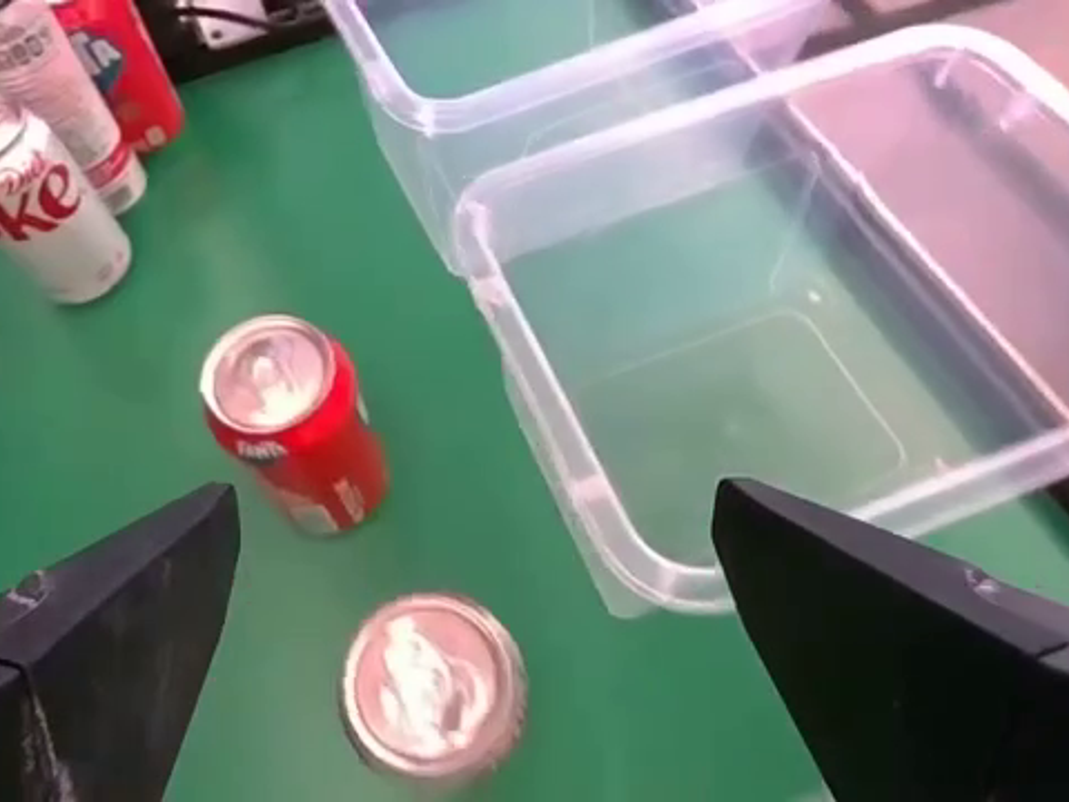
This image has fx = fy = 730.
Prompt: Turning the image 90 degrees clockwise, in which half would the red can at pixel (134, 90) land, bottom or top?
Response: top

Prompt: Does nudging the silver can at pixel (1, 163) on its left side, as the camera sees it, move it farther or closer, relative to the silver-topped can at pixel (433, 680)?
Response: closer

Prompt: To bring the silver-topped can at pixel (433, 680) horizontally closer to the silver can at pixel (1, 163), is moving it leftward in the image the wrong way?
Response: no

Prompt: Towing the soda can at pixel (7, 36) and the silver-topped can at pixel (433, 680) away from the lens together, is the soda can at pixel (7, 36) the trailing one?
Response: no

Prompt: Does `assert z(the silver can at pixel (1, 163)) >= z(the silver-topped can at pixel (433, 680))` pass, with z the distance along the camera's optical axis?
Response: yes

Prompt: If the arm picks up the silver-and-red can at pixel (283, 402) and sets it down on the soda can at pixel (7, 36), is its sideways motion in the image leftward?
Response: yes

